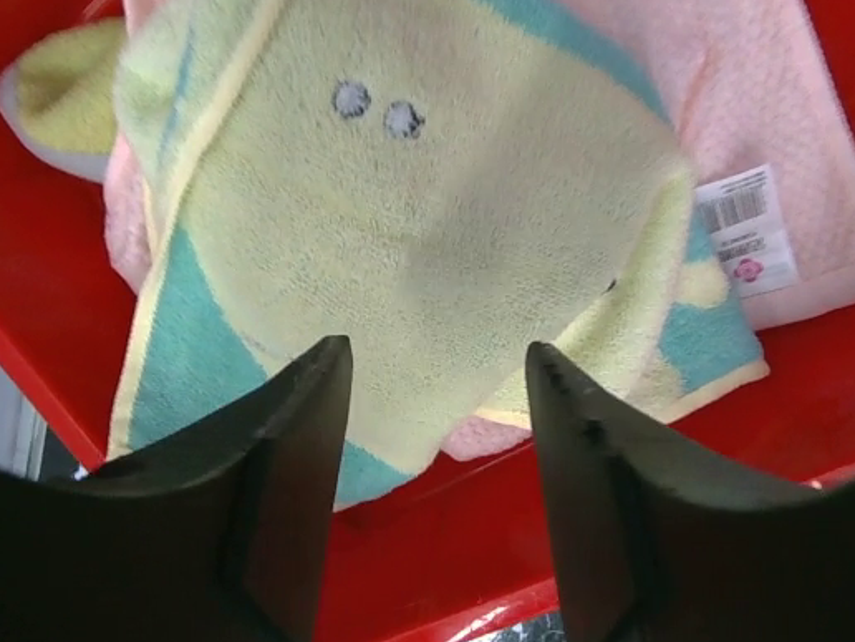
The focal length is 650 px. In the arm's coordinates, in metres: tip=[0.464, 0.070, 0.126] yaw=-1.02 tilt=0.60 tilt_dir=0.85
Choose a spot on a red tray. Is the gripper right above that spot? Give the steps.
Red tray: pixel (438, 563)
Going straight down, the gripper lands at: (465, 306)
Error right in the picture ≈ -0.013 m
Error up in the picture ≈ -0.116 m
Picture right, in the arm's axes = (cos(yaw), sin(yaw)) = (cos(-1.02), sin(-1.02)) = (0.523, -0.852)
Picture up, in the arm's axes = (-sin(yaw), cos(yaw)) = (0.852, 0.523)
Move = error right · picture right + error up · picture up = -0.013 · (0.523, -0.852) + (-0.116) · (0.852, 0.523) = (-0.106, -0.050) m
Target = tip + move = (0.464, 0.070) + (-0.106, -0.050) = (0.358, 0.020) m
Length of the move = √((-0.106)² + (-0.050)²) = 0.117 m
Lined up (within 0.02 m)? 0.117 ≥ 0.02, so no
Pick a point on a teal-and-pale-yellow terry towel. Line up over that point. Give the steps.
Teal-and-pale-yellow terry towel: pixel (395, 151)
Going straight down, the gripper lands at: (465, 306)
Error right in the picture ≈ -0.020 m
Error up in the picture ≈ 0.043 m
Picture right, in the arm's axes = (cos(yaw), sin(yaw)) = (cos(-1.02), sin(-1.02)) = (0.523, -0.852)
Picture up, in the arm's axes = (-sin(yaw), cos(yaw)) = (0.852, 0.523)
Move = error right · picture right + error up · picture up = -0.020 · (0.523, -0.852) + 0.043 · (0.852, 0.523) = (0.026, 0.040) m
Target = tip + move = (0.464, 0.070) + (0.026, 0.040) = (0.490, 0.110) m
Length of the move = √(0.026² + 0.040²) = 0.048 m
Lined up before moving (within 0.02 m)? 0.048 ≥ 0.02, so no
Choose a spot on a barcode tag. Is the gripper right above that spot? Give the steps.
Barcode tag: pixel (739, 211)
Going straight down, the gripper lands at: (465, 306)
Error right in the picture ≈ 0.082 m
Error up in the picture ≈ 0.021 m
Picture right, in the arm's axes = (cos(yaw), sin(yaw)) = (cos(-1.02), sin(-1.02)) = (0.523, -0.852)
Picture up, in the arm's axes = (-sin(yaw), cos(yaw)) = (0.852, 0.523)
Move = error right · picture right + error up · picture up = 0.082 · (0.523, -0.852) + 0.021 · (0.852, 0.523) = (0.061, -0.059) m
Target = tip + move = (0.464, 0.070) + (0.061, -0.059) = (0.525, 0.011) m
Length of the move = √(0.061² + (-0.059)²) = 0.085 m
Lined up (within 0.02 m)? 0.085 ≥ 0.02, so no
